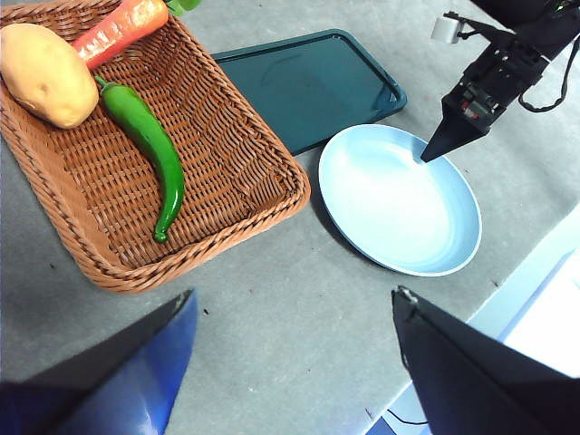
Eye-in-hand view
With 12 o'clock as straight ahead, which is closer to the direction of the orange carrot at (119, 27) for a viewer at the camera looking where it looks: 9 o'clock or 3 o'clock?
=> 9 o'clock
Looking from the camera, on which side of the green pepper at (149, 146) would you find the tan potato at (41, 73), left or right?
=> Left
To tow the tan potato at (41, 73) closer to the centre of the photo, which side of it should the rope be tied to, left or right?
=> Right
